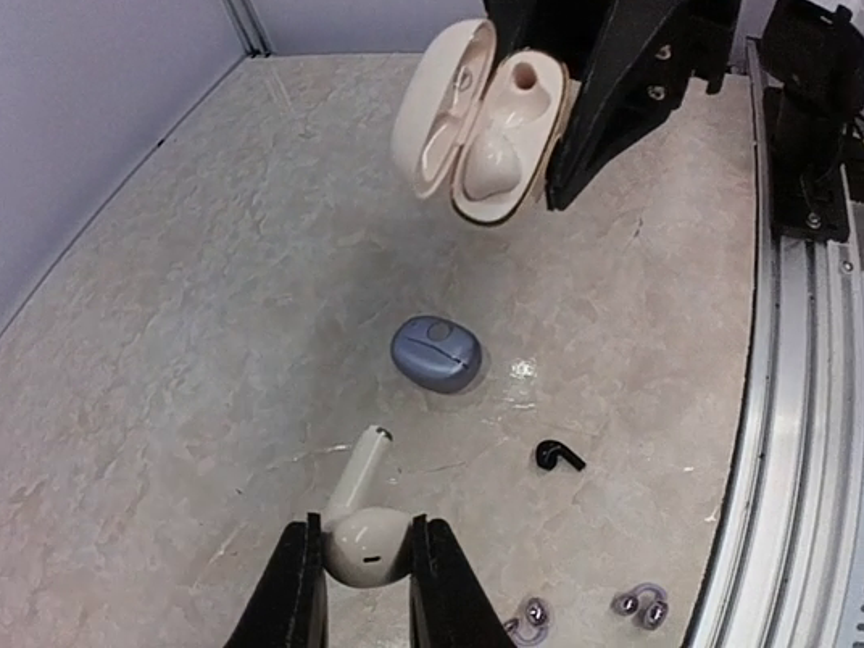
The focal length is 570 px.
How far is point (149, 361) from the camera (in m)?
0.477
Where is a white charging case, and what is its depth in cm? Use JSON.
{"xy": [469, 131], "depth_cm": 15.3}
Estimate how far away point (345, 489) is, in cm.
10.1
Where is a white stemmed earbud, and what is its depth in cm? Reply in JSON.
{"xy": [365, 539], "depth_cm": 8.8}
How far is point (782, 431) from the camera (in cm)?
27.2
